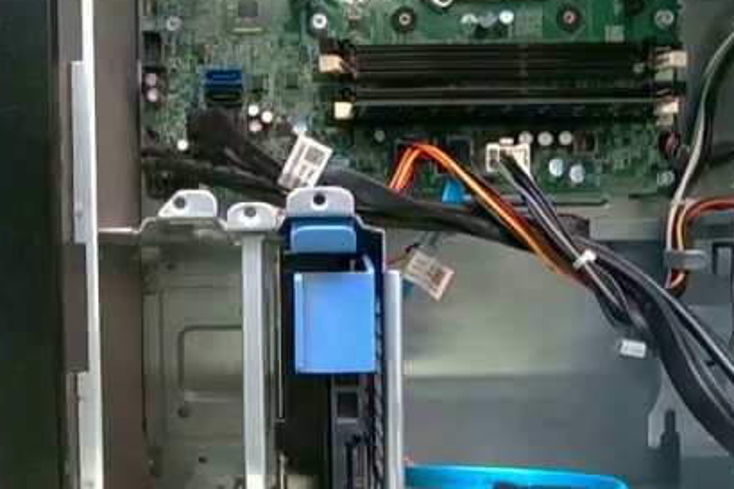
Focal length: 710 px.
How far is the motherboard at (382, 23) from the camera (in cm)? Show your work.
Actual size: about 24.3 cm
Endpoints: (144, 23), (679, 23)
Size in pixels = 679 - 144 = 535 px
Distance from the camera = focal length * actual size / size in pixels = 710 * 24.3 / 535 = 32.2 cm
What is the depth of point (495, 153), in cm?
30.0
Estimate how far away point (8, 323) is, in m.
0.166
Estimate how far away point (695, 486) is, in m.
0.316
